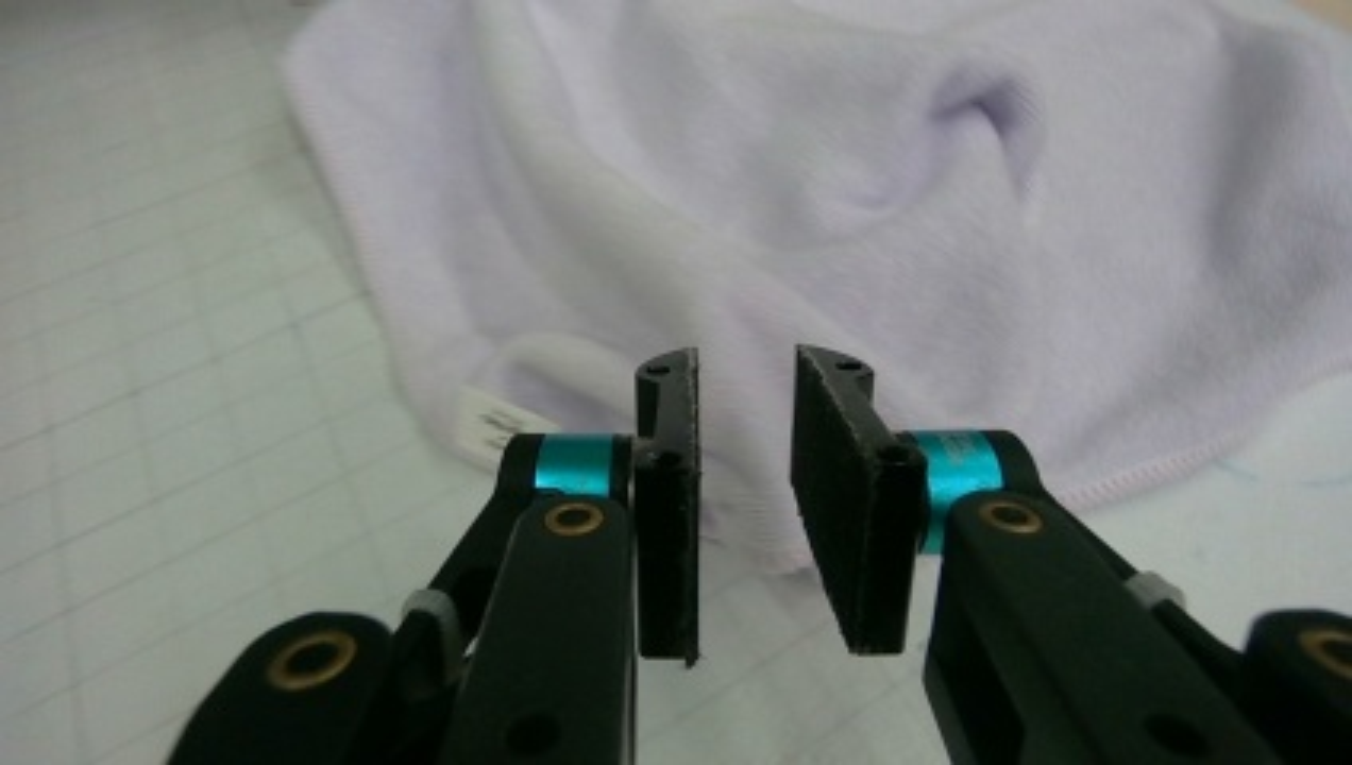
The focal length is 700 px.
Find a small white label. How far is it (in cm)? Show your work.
Location: (489, 422)
Edges: (485, 467), (512, 406)
Apparent size = √((512 − 485)² + (467 − 406)²) = 67 px
True size ≈ 1.8 cm
Depth = focal length × true size / apparent size = 700 × 1.8 / 67 = 18.8 cm
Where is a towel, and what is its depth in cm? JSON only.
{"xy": [1006, 196], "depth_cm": 21.7}
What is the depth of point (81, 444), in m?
0.20
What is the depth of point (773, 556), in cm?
16.8
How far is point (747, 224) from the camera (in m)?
0.22
